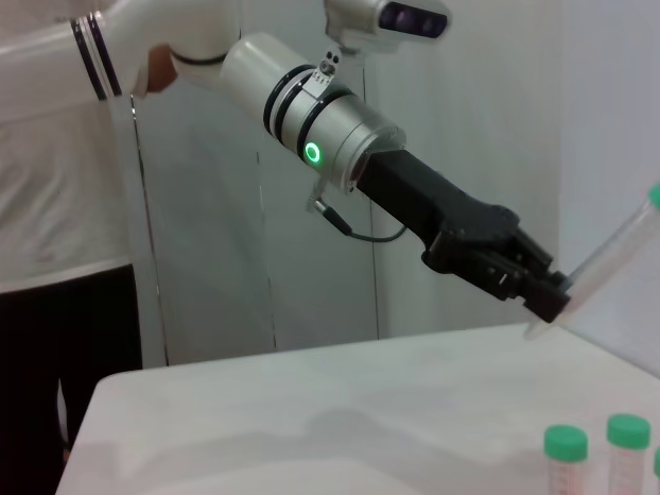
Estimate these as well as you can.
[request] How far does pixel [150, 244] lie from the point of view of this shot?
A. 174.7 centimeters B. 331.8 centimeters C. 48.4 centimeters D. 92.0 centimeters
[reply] A
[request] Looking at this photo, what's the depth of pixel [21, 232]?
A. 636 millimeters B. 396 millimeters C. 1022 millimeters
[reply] C
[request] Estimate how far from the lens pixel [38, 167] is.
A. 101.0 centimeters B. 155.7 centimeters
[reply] A
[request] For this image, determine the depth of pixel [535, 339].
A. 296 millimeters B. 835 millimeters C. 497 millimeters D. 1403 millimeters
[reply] B
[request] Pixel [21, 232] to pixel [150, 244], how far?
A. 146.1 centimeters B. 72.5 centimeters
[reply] B
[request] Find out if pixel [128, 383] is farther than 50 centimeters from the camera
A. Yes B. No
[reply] A
